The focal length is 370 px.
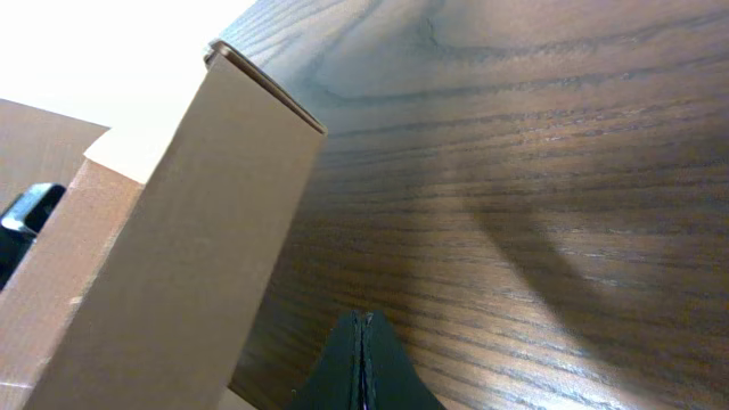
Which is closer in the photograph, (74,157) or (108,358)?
(108,358)

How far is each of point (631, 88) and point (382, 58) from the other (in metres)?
0.113

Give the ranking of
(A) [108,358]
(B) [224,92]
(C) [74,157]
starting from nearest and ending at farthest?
(A) [108,358], (B) [224,92], (C) [74,157]

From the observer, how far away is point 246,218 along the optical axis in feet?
0.317

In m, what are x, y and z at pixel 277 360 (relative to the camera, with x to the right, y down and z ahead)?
(-0.047, 0.089, 0.209)

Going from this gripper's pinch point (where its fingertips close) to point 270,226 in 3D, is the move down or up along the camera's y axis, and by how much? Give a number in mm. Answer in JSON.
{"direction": "up", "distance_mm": 29}

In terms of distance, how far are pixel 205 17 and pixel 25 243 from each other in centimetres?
26.2

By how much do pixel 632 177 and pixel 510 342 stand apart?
0.062 metres

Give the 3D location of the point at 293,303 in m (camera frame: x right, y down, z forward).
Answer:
(-0.038, 0.056, 0.207)

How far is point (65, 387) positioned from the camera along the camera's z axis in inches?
2.64

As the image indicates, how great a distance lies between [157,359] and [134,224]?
0.029 m

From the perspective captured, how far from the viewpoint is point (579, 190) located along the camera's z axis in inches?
4.45

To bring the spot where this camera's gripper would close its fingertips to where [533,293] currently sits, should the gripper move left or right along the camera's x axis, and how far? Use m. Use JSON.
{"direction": "right", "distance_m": 0.055}

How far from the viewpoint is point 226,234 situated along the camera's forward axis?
9.2cm

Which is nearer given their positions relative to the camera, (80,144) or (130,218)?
(130,218)

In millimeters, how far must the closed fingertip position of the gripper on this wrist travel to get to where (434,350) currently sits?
57

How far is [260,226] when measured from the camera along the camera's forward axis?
10.0 cm

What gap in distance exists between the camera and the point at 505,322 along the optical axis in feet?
0.402

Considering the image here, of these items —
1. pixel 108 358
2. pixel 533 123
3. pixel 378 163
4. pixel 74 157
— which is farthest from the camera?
pixel 74 157

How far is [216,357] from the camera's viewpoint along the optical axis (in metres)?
0.089

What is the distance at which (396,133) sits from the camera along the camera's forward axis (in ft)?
0.562

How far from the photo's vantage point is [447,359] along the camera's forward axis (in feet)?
0.443

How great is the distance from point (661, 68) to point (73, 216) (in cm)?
29.0

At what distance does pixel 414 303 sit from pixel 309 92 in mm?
147

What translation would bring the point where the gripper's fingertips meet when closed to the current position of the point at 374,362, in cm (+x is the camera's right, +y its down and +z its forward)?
(0.3, -0.6, -2.9)

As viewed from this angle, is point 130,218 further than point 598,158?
No

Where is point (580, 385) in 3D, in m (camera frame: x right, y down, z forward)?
(0.063, 0.052, 0.104)
